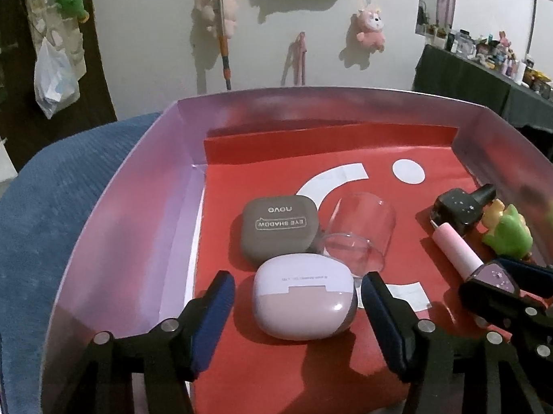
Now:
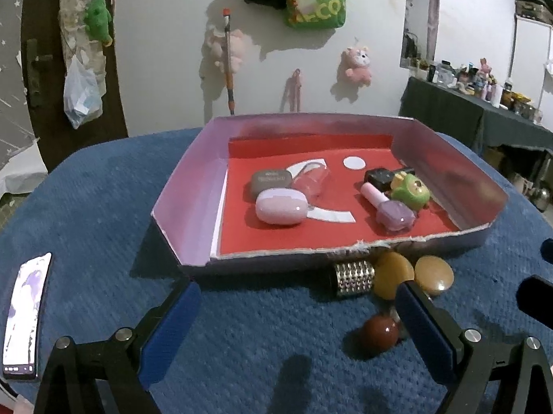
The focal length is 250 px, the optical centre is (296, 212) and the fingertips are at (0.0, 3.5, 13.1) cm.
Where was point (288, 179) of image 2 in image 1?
[312, 221]
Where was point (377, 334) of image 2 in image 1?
out of view
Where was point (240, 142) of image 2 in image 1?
[224, 138]
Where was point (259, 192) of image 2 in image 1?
[261, 260]
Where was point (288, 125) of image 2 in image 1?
[301, 107]
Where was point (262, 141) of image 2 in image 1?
[262, 135]
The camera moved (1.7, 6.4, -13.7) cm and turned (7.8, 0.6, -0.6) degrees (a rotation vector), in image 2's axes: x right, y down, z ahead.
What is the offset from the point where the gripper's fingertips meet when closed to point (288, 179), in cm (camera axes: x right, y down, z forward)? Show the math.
Match in image 1: (312, 221)
Lens distortion: small
Corrected for the turn = (312, 221) rotated by (-7.8, -0.6, 0.6) degrees = (309, 256)
Disparity in y = 256 - 179 = 77 px
Pixels from centre = 256 - 212 = 44 px
Depth = (focal length * move down - pixels from centre * move ahead) / disparity = (250 * 6.4 - 44 * (-13.7)) / 77 = (1600 - (-602.8)) / 77 = 2202.8 / 77 = 28.6 cm
Right of the camera = (x - centre x) * depth / focal length = (288 - 296) * 28.6 / 250 = -0.9 cm
Down from the camera = (y - centre y) * depth / focal length = (179 - 212) * 28.6 / 250 = -3.8 cm
Offset = (right, down, depth) - fingertips = (-0.9, -3.8, 28.6) - (0.0, 3.5, 13.1) = (-0.9, -7.3, 15.5) cm
Would the fingertips close on that exact spot? no
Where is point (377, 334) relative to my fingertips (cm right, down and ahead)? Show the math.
Match in image 1: out of view, so can't triangulate
Estimated depth ≈ 14.0 cm
Right of the camera ≈ 5.2 cm
Down from the camera ≈ 7.8 cm
Offset = (right, down, depth) - fingertips = (5.2, 7.8, 14.0) - (0.0, 3.5, 13.1) = (5.2, 4.3, 0.9) cm
Would the fingertips close on that exact spot? no
